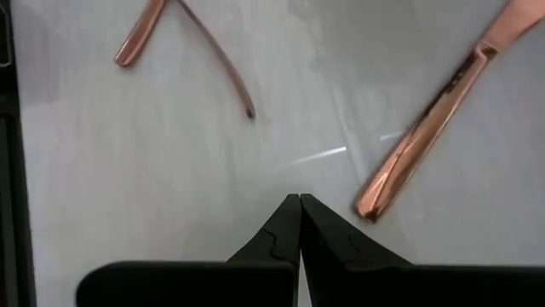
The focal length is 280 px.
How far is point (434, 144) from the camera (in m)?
0.147
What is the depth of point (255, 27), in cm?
16.6
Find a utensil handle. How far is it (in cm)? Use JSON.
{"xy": [387, 183], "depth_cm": 14.4}
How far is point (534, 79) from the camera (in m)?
0.150
